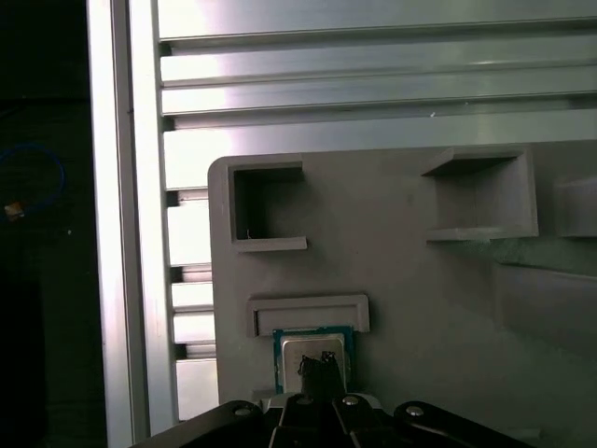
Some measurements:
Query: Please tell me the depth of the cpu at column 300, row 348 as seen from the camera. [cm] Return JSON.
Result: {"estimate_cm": 17.1}
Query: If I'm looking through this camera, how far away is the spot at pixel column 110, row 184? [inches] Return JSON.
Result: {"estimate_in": 7.6}
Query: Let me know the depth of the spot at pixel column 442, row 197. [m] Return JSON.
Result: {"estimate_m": 0.187}
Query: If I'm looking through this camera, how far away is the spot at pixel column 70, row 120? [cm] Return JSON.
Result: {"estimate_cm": 105.4}
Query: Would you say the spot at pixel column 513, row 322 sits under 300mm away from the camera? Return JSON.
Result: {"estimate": true}
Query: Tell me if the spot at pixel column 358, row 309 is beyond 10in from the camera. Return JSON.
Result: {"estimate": false}
